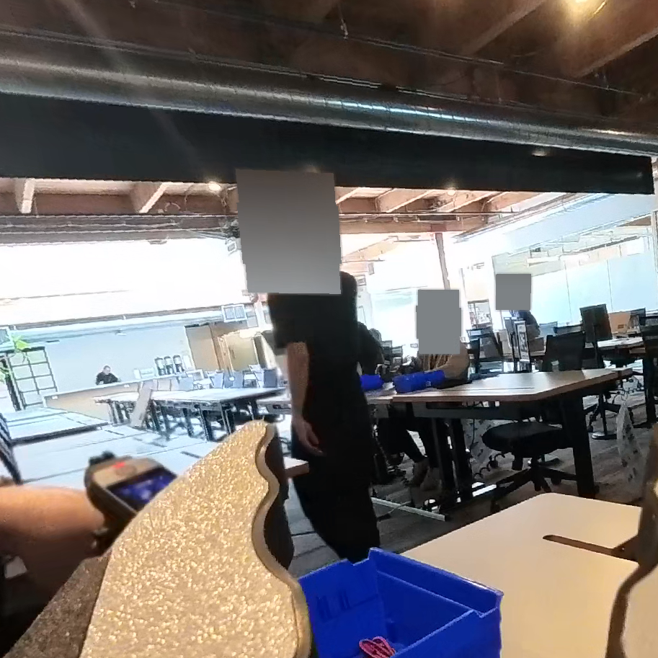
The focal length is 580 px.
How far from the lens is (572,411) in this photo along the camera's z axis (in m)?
2.638

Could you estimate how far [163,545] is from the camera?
92mm

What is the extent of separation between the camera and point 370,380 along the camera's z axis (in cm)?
419.2

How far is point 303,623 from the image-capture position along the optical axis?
7.3cm

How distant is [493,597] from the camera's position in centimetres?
43.5

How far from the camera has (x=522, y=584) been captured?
638 millimetres

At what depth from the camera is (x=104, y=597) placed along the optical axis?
0.274 ft
